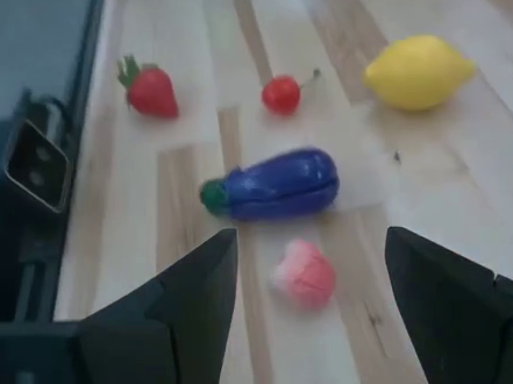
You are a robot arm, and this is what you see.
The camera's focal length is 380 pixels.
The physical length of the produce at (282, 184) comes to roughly 2.7 in.
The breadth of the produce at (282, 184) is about 1.2 in.
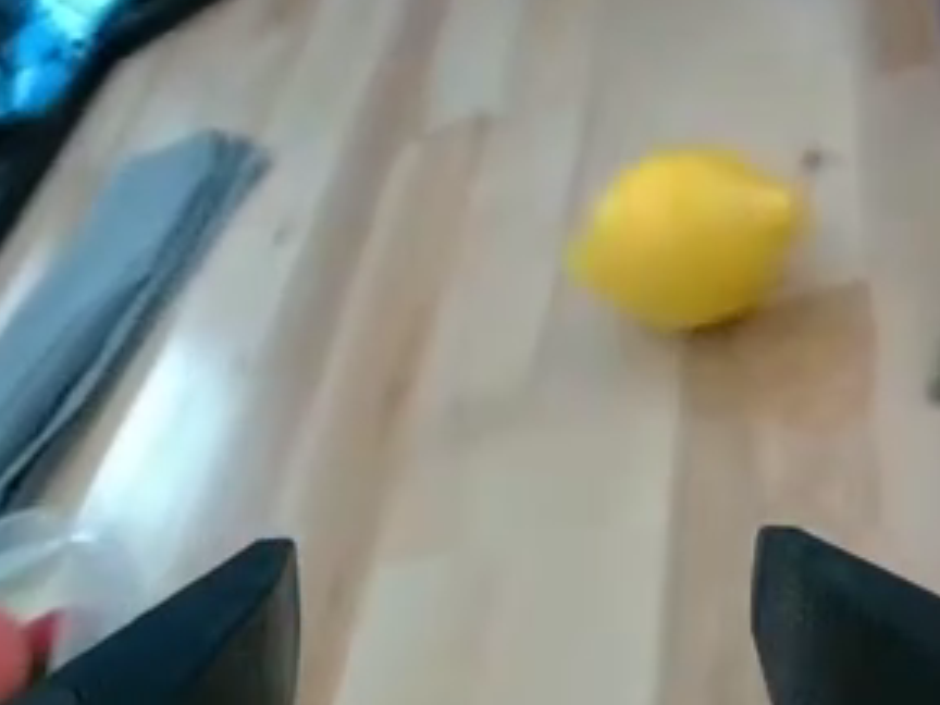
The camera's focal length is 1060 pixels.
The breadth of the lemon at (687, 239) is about 1.8 in.
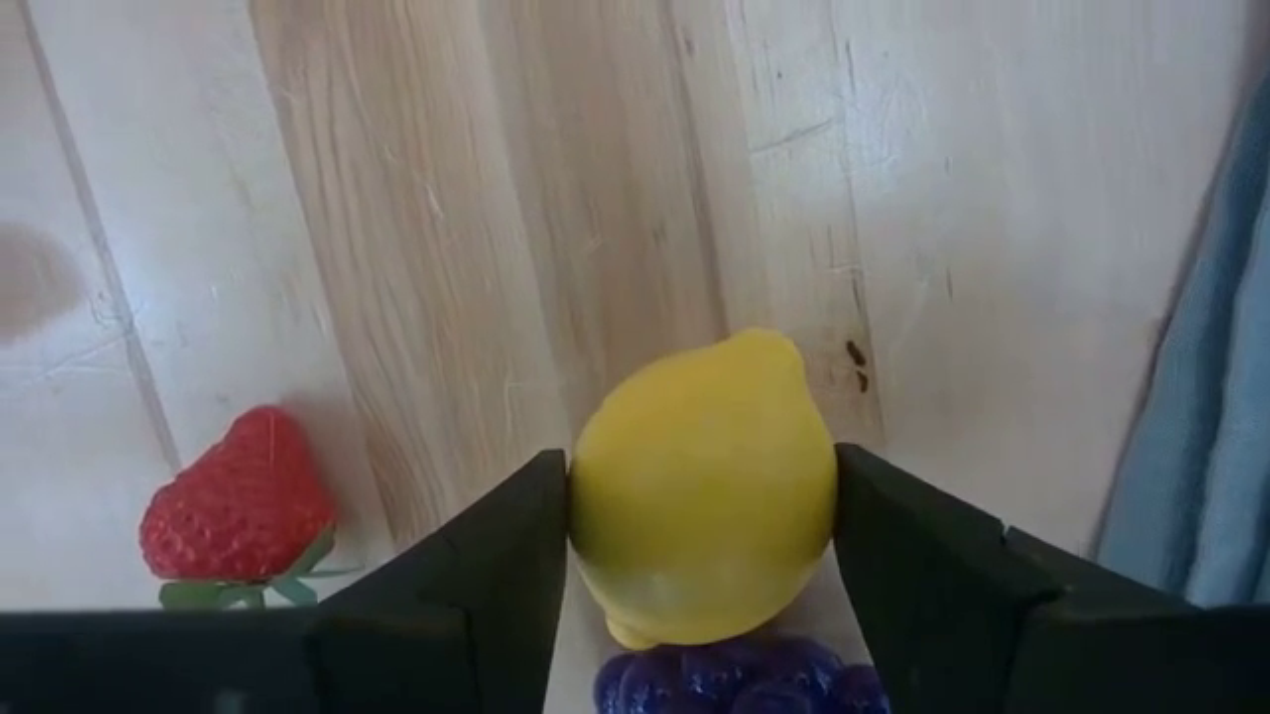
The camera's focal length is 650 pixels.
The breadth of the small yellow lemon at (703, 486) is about 1.6 in.
